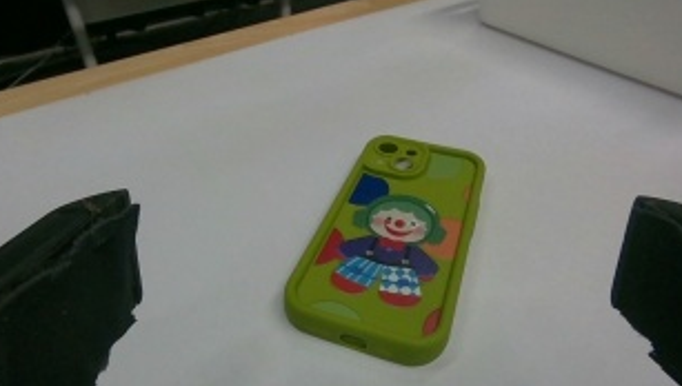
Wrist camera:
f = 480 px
Less than 44 centimeters between the lens and pixel (420, 167)? yep
Less than 16 centimeters between the lens and the white tray near (638, 12)? nope
Less than 10 centimeters between the lens and pixel (149, 340)? nope
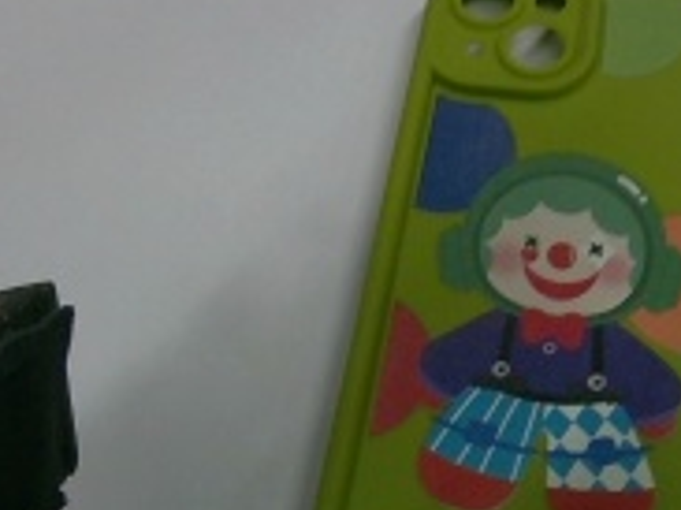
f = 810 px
Less than 20 centimeters between the lens and the case near (545, 307)? yep
Less than 30 centimeters between the lens and pixel (284, 433)? yep
Less than 10 centimeters between the lens and pixel (381, 158)? nope
